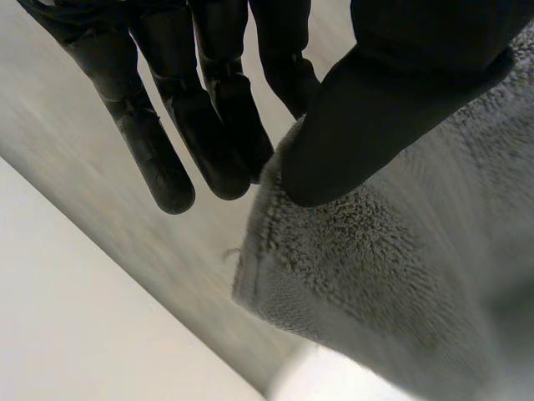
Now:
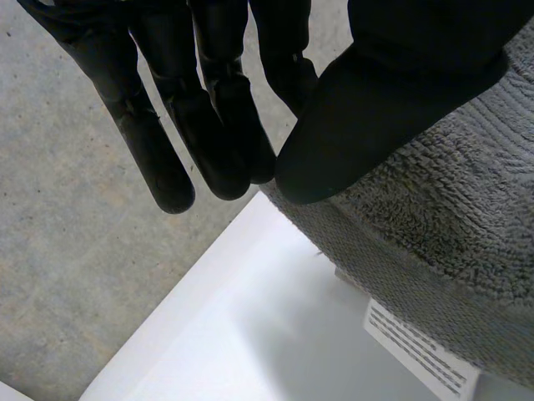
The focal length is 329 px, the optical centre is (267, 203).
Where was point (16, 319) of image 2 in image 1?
[239, 333]
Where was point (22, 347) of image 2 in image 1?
[243, 352]
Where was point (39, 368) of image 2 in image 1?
[252, 367]
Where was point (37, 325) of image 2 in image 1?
[250, 339]
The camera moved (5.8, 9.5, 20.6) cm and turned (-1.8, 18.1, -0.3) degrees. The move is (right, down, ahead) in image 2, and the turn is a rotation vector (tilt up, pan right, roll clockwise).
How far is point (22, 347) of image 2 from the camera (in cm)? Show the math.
In image 1: (243, 352)
Lens distortion: small
Corrected for the turn = (243, 352) rotated by (1.8, -18.1, 0.3) degrees = (133, 350)
Disparity in x = 133 - 22 = 111 px
Pixels from centre = 133 - 267 = -134 px
Depth = (focal length * move right - pixels from centre * move ahead) / disparity = (329 * 5.8 - (-134) * 20.6) / 111 = (1908.2 - (-2760.4)) / 111 = 4668.6 / 111 = 42.1 cm
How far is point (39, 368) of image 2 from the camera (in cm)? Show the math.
In image 1: (252, 367)
Lens distortion: small
Corrected for the turn = (252, 367) rotated by (1.8, -18.1, 0.3) degrees = (143, 364)
Disparity in x = 143 - 39 = 104 px
Pixels from centre = 143 - 267 = -124 px
Depth = (focal length * move right - pixels from centre * move ahead) / disparity = (329 * 5.8 - (-124) * 20.6) / 104 = (1908.2 - (-2554.4)) / 104 = 4462.6 / 104 = 42.9 cm
